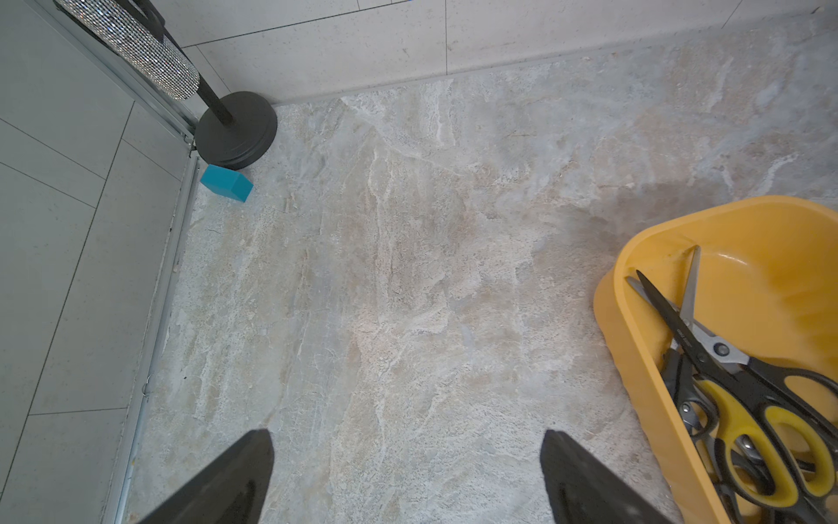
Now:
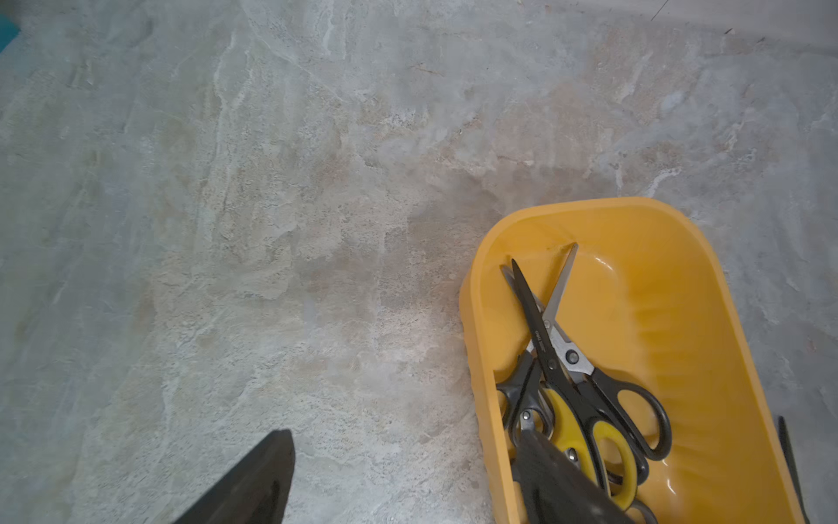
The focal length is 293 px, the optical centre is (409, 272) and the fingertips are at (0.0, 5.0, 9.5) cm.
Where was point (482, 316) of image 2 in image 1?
[633, 322]
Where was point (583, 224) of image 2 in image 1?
[703, 229]
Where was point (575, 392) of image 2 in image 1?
[735, 382]
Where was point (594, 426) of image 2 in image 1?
[766, 412]
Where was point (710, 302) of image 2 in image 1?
out of view
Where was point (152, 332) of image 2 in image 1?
[361, 367]
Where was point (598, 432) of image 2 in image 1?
[771, 417]
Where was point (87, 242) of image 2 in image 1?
[311, 310]
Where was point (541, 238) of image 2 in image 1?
[661, 248]
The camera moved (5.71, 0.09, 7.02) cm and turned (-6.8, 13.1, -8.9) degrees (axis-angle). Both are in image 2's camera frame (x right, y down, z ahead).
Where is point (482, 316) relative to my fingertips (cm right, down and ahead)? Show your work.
Match in image 1: (633, 322)
Lens distortion: small
Without the rotation = (633, 322) rotated by (6.8, -13.1, 8.9) degrees = (533, 307)
Disparity in x = 533 - 482 = 51 px
Pixels from centre = 533 - 409 = 124 px
Depth = (focal length * move right - pixels from centre * move ahead) / disparity = (293 * 5.71 - 124 * 7.02) / 51 = (1673.03 - 870.48) / 51 = 802.55 / 51 = 15.7 cm
Right of the camera: about 3.9 cm
Down from the camera: about 2.2 cm
From the fingertips = (right, down, depth) - fingertips = (3.9, 2.2, 15.7) - (0.0, 5.0, 9.5) = (3.9, -2.8, 6.2) cm
If I closed now, would that point be between the fingertips? no
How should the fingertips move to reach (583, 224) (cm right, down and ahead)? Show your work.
Match in image 1: (703, 229)
Lens distortion: small
Without the rotation = (703, 229) rotated by (6.8, -13.1, 8.9) degrees = (600, 238)
Disparity in x = 600 - 583 = 17 px
Pixels from centre = 600 - 409 = 191 px
Depth = (focal length * move right - pixels from centre * move ahead) / disparity = (293 * 5.71 - 191 * 7.02) / 17 = (1673.03 - 1340.82) / 17 = 332.21 / 17 = 19.5 cm
Right of the camera: about 11.7 cm
Down from the camera: about -3.0 cm
From the fingertips = (right, down, depth) - fingertips = (11.7, -3.0, 19.5) - (0.0, 5.0, 9.5) = (11.7, -8.0, 10.0) cm
If I closed now, would that point be between the fingertips? no
